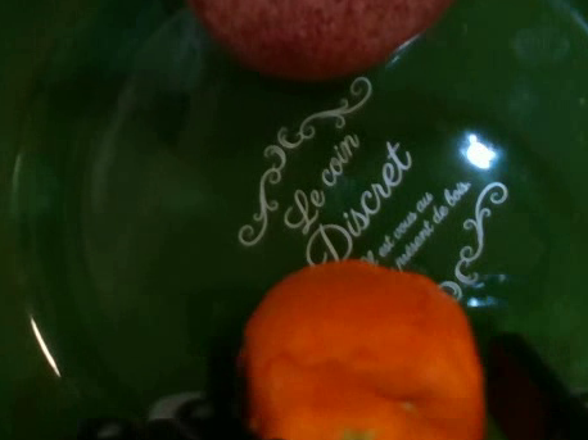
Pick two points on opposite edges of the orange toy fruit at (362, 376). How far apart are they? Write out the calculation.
Actual span: about 5.0 cm
Opposite edges: (247, 376), (482, 376)
Apparent span = 482 - 247 = 235 px
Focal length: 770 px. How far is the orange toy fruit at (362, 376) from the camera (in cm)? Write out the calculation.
Distance from the camera = focal length * actual span / apparent span = 770 * 5.0 / 235 = 16.4 cm
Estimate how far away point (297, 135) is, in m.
0.21
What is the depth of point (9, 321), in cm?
21.1
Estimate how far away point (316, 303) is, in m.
0.17
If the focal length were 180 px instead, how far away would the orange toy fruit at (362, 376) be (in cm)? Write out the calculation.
Distance from the camera = focal length * actual span / apparent span = 180 * 5.0 / 235 = 3.8 cm
